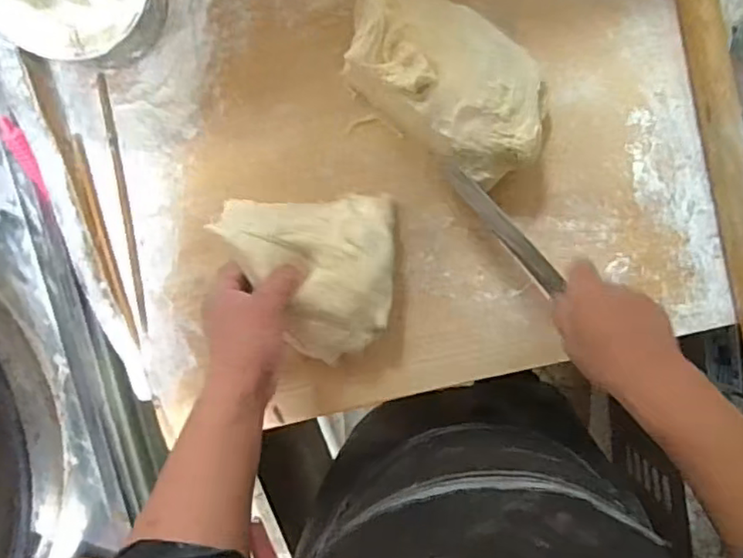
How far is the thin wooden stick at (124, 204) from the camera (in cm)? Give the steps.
Endpoints: (100, 72), (147, 336)
Real span ≈ 25.1 cm
Span in pixels = √((147 - 100)² + (336 - 72)²) = 268 px
Focal length ≈ 610 px
Depth = focal length × real span / span in pixels = 610 × 25.1 / 268 = 57.1 cm
